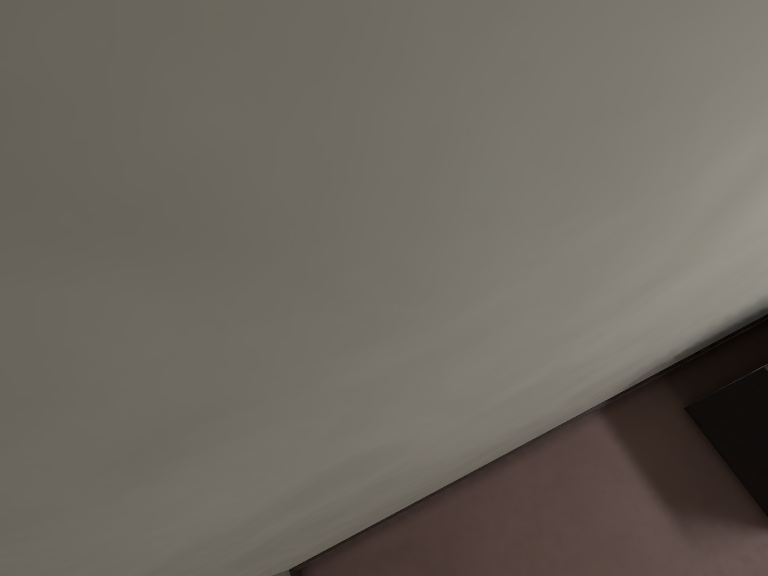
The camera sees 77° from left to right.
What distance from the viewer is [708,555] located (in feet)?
5.539

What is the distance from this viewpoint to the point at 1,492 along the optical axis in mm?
324

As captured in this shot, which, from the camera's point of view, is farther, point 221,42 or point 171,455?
point 171,455

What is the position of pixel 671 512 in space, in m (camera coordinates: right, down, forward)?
(1.044, 0.816, 1.762)

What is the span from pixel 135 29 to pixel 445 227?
0.193 metres

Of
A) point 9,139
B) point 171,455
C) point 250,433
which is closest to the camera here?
point 9,139

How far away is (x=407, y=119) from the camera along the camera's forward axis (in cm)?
20.5

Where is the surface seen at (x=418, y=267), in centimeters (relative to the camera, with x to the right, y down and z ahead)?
(2.3, -1.3, 31.9)

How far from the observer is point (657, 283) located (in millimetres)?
650

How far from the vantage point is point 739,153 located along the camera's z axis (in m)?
0.398

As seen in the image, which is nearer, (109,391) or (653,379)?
(109,391)

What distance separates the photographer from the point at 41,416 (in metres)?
0.270

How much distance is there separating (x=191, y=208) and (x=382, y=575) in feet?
6.915

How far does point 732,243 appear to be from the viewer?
0.648m

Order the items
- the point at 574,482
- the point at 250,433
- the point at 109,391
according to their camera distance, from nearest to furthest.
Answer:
the point at 109,391 → the point at 250,433 → the point at 574,482

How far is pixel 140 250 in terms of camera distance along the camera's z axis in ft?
0.659

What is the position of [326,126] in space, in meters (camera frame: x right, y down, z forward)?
(-0.023, -0.063, 0.190)

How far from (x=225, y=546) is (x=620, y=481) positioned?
1550 mm

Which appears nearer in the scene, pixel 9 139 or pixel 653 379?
pixel 9 139

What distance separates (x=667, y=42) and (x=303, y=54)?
189 mm

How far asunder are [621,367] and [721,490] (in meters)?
0.950

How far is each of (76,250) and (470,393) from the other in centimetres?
60.1

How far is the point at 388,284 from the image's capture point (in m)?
0.320
